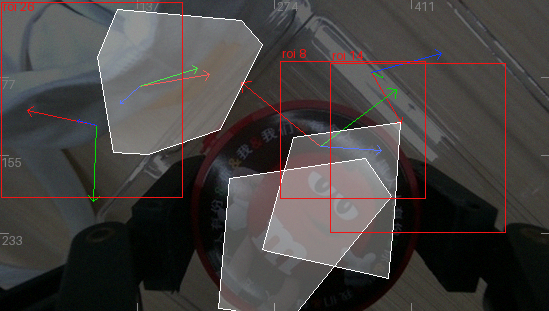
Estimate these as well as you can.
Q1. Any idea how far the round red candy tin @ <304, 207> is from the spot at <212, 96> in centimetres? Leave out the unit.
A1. 12.6

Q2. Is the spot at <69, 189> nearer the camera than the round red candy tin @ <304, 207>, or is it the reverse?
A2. round red candy tin @ <304, 207>

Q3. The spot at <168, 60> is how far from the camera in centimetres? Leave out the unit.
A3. 7.1

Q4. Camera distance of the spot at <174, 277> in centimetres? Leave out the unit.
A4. 6.7

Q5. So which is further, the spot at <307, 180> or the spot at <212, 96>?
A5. spot at <212, 96>

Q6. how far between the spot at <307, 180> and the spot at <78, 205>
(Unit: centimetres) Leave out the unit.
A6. 16.4

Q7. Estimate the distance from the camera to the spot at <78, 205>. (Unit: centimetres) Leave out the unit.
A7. 17.0

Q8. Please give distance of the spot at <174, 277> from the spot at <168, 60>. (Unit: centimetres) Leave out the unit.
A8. 5.4

